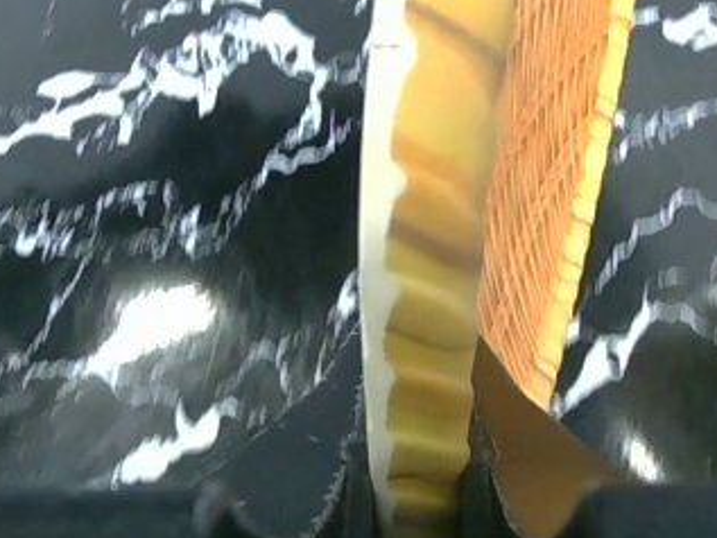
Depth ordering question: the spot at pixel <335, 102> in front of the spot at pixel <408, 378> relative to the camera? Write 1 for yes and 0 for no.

0

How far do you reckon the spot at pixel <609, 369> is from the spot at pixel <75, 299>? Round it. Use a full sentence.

The distance of the spot at pixel <609, 369> from the spot at pixel <75, 299> is about 16 cm.

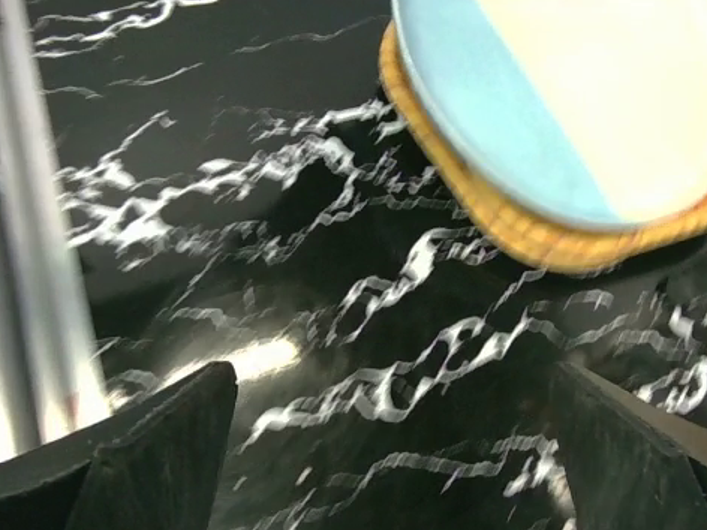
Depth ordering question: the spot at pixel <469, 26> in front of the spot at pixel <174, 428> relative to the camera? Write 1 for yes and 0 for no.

0

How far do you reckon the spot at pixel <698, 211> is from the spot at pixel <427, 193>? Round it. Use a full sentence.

The distance of the spot at pixel <698, 211> from the spot at pixel <427, 193> is about 15 cm.

